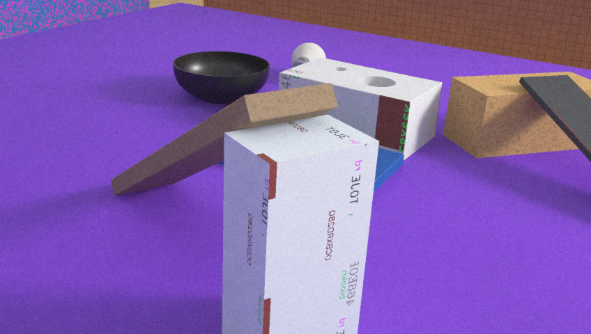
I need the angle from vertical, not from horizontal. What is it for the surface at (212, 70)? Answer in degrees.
34
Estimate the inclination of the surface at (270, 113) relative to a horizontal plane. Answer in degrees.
59
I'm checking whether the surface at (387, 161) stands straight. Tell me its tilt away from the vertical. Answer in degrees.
90
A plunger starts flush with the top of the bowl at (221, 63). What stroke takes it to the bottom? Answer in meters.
0.028
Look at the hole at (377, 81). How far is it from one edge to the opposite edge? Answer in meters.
0.029
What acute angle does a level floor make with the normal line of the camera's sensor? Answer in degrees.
24
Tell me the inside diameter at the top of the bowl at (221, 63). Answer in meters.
0.083
